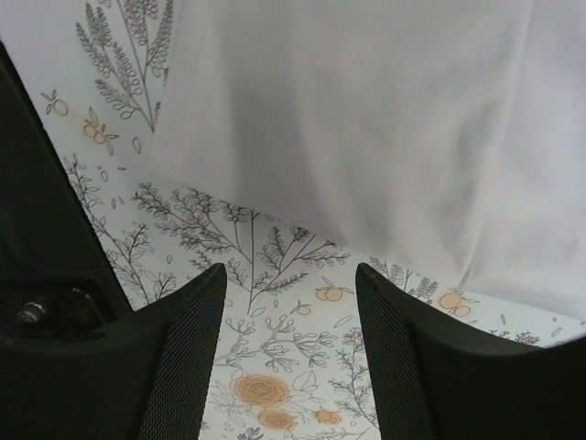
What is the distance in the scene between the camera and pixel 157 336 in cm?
7.6

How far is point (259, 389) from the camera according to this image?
246mm

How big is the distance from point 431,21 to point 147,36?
94 mm

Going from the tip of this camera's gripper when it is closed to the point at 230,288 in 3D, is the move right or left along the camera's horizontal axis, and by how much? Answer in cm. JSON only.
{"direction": "left", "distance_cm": 3.2}

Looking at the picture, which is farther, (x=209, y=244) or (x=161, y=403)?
(x=209, y=244)

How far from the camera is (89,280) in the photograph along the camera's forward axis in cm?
19.4

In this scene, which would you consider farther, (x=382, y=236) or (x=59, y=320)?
(x=59, y=320)

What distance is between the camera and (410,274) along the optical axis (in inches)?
6.92

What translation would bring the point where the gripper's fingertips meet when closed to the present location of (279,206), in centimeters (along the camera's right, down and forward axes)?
(-0.5, -2.7, 0.9)

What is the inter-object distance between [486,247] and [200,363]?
13.2 cm

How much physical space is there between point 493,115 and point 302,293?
0.118 metres

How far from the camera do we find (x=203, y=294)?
111 mm

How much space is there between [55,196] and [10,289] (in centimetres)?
8.1

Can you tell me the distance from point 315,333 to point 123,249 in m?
0.113

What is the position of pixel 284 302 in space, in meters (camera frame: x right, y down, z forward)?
(-0.005, 0.042, 0.194)

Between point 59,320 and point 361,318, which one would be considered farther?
point 59,320

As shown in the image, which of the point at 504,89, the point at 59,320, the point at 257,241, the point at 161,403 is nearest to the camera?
the point at 161,403

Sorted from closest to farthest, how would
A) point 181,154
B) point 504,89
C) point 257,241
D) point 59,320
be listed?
point 504,89 < point 181,154 < point 257,241 < point 59,320

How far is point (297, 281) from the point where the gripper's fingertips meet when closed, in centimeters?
3.6

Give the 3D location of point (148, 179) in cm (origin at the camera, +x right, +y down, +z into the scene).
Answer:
(-6.2, -1.9, 15.4)

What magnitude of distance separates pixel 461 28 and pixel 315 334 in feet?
0.531

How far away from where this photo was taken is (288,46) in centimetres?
12.1

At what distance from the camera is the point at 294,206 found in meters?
0.158

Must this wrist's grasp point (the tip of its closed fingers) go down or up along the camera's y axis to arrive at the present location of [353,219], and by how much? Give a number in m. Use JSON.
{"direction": "up", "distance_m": 0.021}

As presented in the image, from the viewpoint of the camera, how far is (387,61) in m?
0.121

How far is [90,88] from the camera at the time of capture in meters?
0.133

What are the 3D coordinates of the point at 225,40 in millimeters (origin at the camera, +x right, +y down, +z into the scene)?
(-23, -62, 121)
